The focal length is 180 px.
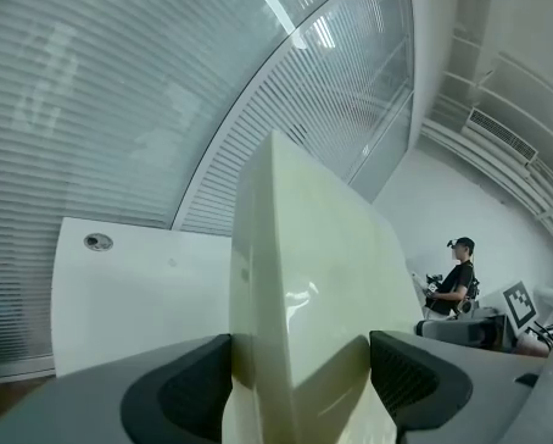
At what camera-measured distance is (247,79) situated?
0.462 m

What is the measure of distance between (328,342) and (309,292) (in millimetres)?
24

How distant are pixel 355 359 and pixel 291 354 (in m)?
0.042

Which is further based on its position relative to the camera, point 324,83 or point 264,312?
point 324,83

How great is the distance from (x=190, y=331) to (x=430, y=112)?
9.782 ft

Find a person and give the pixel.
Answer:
(451,283)

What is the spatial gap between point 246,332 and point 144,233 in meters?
0.517

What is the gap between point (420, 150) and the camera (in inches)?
76.02

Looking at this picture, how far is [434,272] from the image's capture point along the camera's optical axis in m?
1.668

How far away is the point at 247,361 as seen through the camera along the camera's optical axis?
0.066m

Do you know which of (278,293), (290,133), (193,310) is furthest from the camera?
(290,133)

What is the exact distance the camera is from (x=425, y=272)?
1.714 m

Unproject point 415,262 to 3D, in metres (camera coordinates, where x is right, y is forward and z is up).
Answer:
(1.662, 1.783, -0.458)

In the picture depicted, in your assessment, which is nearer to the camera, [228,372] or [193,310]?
[228,372]

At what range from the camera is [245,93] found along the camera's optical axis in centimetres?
48.0

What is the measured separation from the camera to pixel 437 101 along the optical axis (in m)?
1.619

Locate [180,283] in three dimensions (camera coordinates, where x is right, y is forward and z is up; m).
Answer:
(-0.216, 0.378, -0.132)

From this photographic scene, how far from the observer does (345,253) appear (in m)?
0.101

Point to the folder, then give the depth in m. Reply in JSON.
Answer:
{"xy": [300, 362], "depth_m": 0.056}
